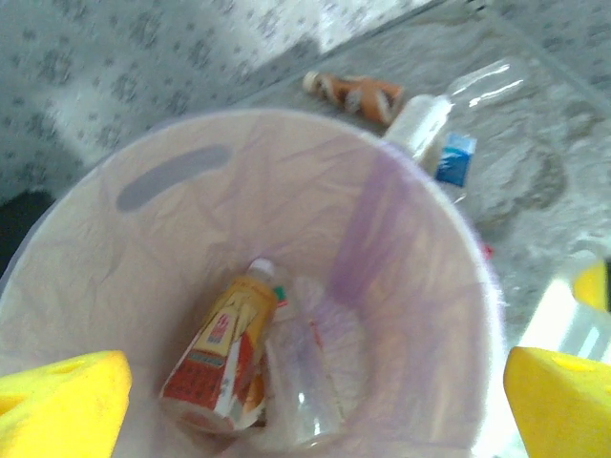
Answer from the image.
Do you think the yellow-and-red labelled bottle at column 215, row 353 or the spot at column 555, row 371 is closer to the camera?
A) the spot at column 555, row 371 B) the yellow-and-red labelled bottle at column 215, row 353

A

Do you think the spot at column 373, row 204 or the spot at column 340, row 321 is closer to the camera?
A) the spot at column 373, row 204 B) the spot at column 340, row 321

A

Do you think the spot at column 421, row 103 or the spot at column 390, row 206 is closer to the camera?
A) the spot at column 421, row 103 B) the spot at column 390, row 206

B

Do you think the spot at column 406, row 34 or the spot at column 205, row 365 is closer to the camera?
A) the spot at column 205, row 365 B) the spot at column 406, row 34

A

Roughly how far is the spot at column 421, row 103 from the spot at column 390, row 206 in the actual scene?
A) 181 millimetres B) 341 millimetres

B

